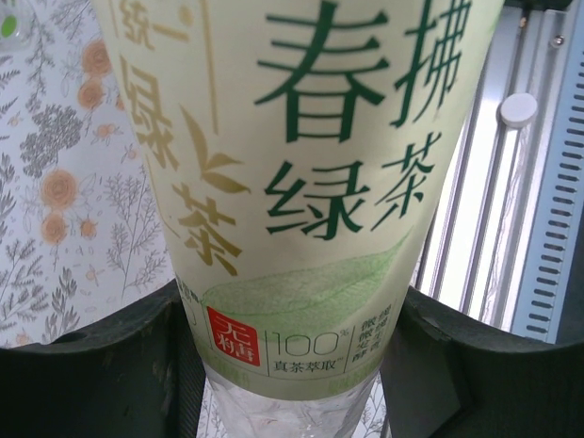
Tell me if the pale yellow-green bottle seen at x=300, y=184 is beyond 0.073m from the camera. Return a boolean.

false

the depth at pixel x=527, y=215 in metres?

0.348

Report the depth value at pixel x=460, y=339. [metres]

0.076

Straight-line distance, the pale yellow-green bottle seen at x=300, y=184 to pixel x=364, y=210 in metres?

0.012

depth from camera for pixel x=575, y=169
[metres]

0.350

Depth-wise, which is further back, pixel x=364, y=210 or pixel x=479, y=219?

pixel x=479, y=219

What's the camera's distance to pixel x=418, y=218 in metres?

0.068

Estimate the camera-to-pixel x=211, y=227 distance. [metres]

0.061

